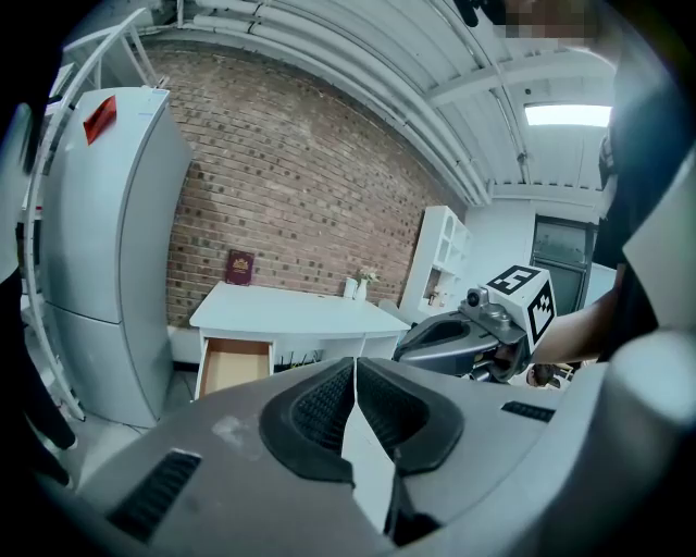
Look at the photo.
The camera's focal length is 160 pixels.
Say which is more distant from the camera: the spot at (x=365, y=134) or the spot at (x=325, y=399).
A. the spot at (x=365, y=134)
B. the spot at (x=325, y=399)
A
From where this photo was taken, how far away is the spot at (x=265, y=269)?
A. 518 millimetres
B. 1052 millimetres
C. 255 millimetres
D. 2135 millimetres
B
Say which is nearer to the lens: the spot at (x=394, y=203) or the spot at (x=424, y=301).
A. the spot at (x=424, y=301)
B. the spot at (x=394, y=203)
B
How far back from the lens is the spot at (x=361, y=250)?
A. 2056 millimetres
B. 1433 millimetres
B
